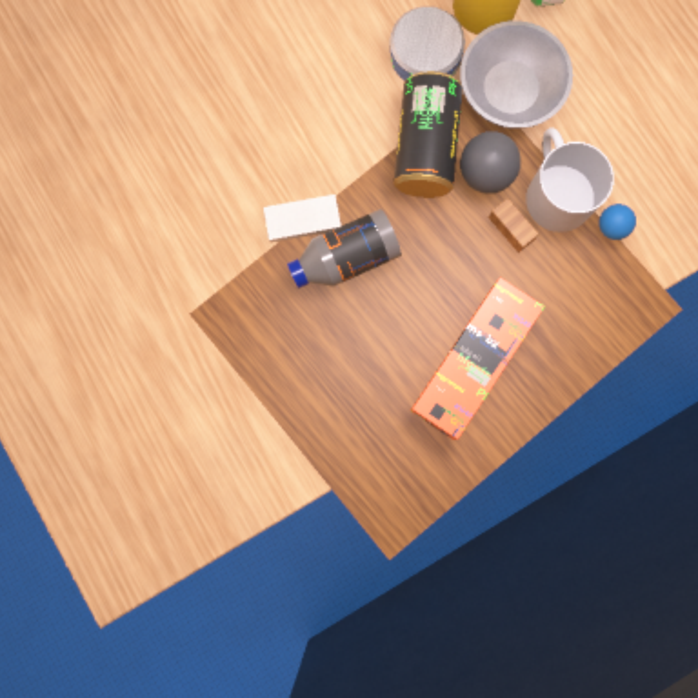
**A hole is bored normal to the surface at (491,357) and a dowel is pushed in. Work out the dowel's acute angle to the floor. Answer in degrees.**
90°

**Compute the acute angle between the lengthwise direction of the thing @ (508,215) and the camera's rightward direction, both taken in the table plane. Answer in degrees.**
51°

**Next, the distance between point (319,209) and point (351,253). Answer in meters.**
0.08 m

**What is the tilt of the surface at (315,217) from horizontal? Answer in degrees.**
0°

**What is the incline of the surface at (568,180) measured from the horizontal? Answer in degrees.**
0°

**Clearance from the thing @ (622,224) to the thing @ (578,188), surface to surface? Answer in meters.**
0.01 m

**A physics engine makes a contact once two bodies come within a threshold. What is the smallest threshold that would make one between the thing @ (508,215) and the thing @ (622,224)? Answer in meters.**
0.07 m

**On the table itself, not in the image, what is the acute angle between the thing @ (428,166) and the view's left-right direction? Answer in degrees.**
84°

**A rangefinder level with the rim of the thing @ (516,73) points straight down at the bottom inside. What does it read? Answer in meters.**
0.03 m

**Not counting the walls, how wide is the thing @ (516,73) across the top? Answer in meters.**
0.12 m

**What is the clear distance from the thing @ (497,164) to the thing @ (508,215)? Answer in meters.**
0.01 m

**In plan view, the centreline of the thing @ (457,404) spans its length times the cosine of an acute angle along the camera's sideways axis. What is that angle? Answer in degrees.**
56°

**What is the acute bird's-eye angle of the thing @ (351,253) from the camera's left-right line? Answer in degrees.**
24°

